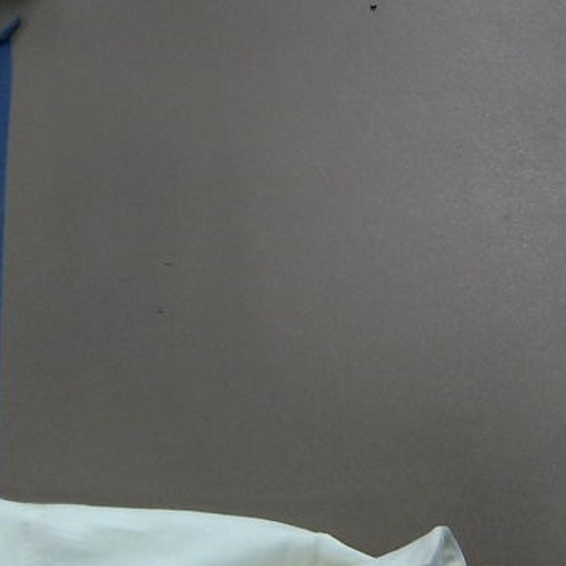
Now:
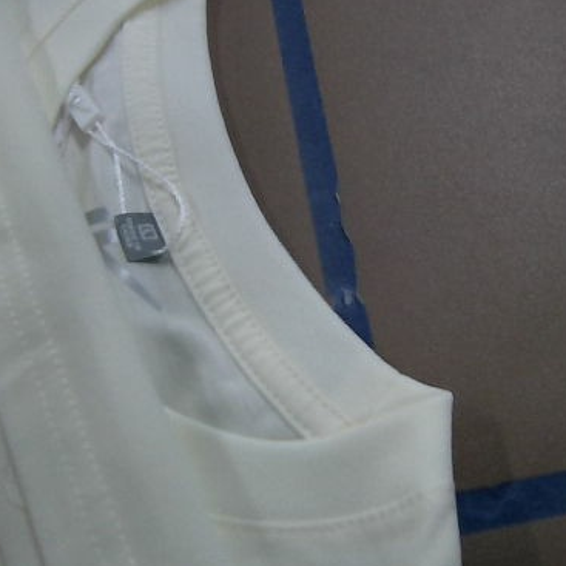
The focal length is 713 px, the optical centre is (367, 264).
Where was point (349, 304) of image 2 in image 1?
out of view
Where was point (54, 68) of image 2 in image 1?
out of view
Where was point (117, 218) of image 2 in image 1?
out of view
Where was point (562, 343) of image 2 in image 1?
out of view
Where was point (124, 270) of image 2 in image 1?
out of view
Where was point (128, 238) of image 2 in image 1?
out of view
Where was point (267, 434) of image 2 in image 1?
out of view
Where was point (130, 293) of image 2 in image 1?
out of view
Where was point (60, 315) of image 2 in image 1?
out of view
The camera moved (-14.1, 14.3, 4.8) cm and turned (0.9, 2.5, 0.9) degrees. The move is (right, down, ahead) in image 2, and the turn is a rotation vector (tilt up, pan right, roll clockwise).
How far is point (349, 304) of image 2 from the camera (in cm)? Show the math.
Match in image 1: out of view, so can't triangulate
Depth ~ 19.5 cm
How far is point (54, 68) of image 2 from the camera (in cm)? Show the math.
Match in image 1: out of view, so can't triangulate
Depth ~ 23.1 cm
